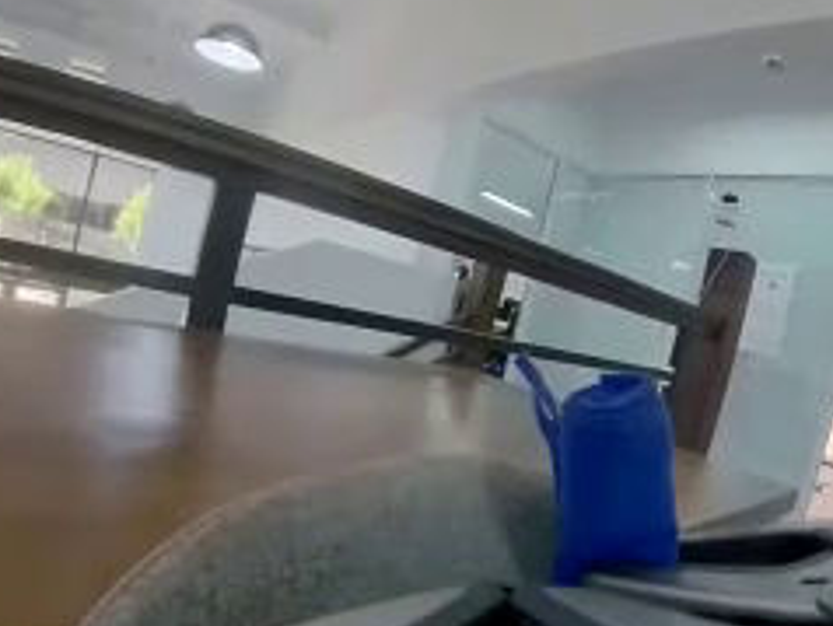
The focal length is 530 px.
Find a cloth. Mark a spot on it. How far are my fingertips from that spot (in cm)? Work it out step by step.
Where the fingertips would meet: at (525, 573), depth ≈ 11.0 cm
Cloth: at (610, 473), depth ≈ 18.5 cm
Ahead = object depth − fingertip depth = 18.5 − 11.0 = 7.5 cm
Right of the fingertips ≈ 3.6 cm
Down from the fingertips ≈ -0.1 cm
Straight-line distance = √(ahead² + right² + down²) = √(7.5² + 3.6² + (-0.1)²) = 8.3 cm
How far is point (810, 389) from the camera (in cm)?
318.5
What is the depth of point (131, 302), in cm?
71.2
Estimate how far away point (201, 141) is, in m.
0.670
